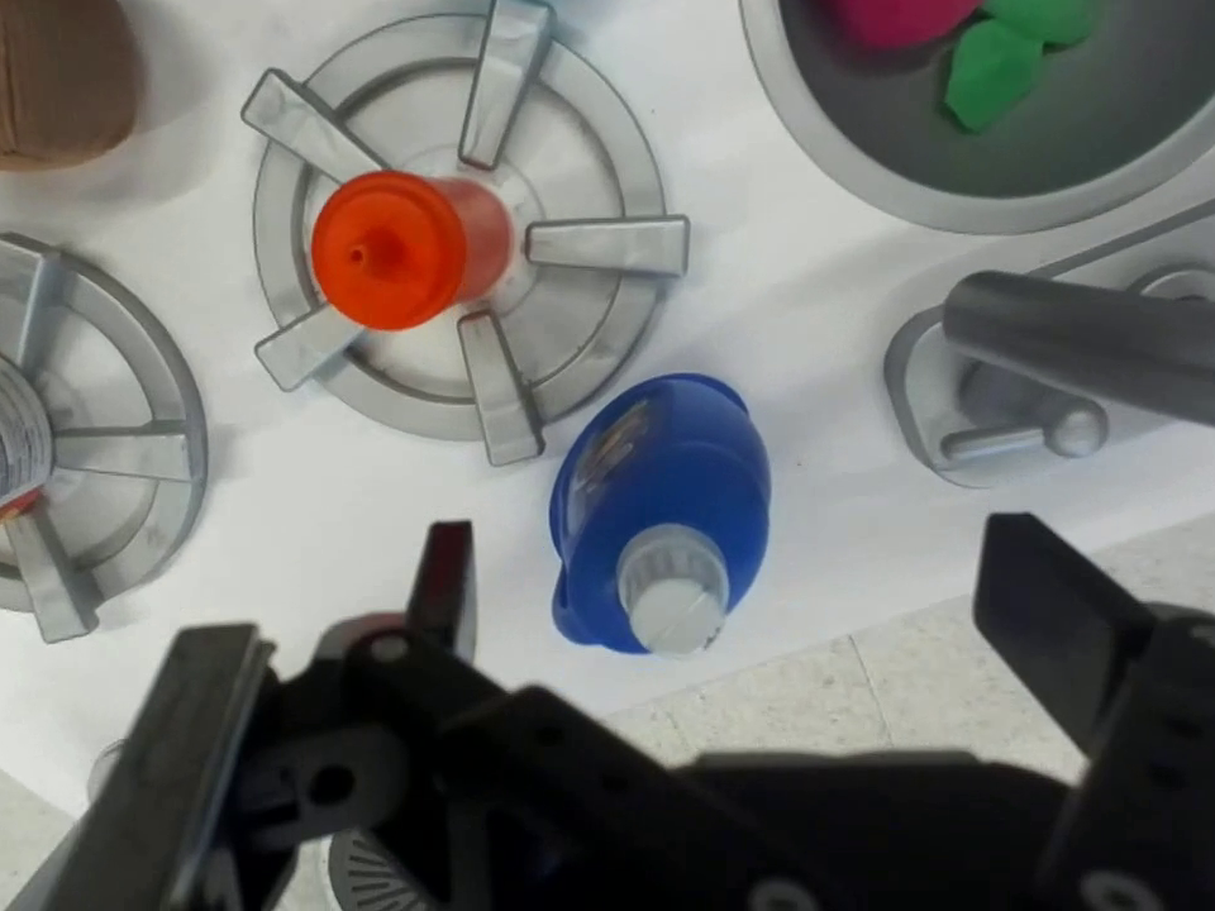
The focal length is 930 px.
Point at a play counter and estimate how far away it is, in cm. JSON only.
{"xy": [324, 506], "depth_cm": 32.2}
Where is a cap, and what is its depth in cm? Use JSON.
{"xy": [673, 588], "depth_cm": 18.8}
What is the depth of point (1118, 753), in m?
0.088
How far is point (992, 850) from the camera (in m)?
0.084
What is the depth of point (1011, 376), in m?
0.258
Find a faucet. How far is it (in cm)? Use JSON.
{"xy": [1159, 348], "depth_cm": 15.1}
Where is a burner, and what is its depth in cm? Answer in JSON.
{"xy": [577, 244], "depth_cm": 27.8}
